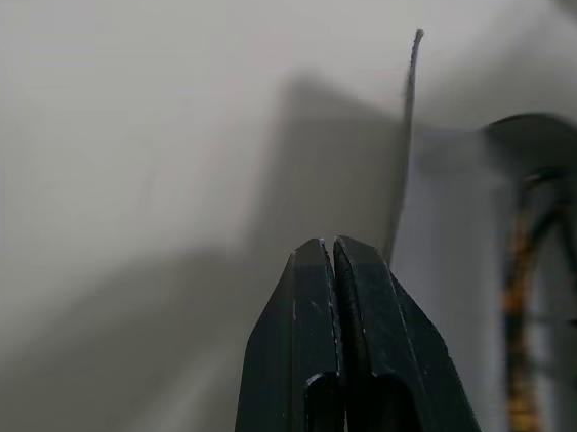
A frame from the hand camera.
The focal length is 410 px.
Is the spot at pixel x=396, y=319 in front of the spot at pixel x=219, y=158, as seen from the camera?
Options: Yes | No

Yes

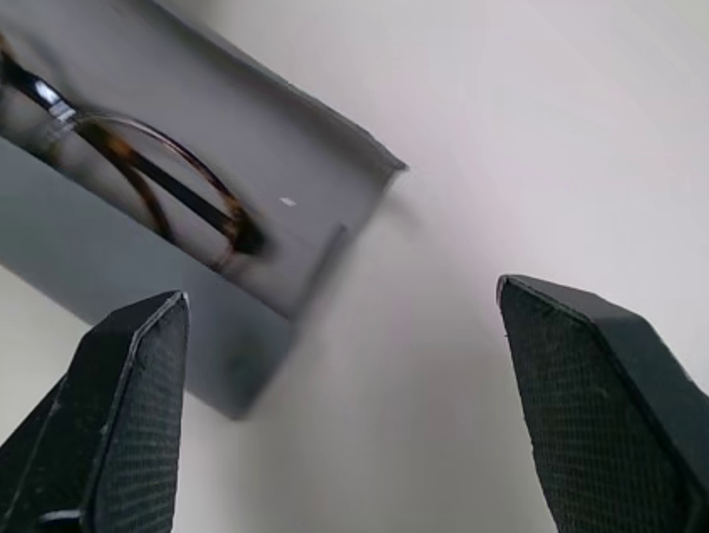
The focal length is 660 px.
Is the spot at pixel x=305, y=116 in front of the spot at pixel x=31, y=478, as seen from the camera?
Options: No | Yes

No

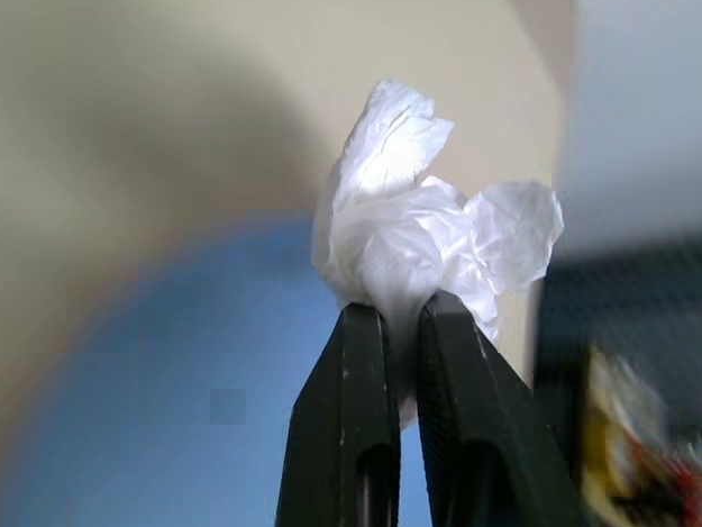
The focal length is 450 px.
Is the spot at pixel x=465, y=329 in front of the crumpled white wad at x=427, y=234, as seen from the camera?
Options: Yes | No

Yes

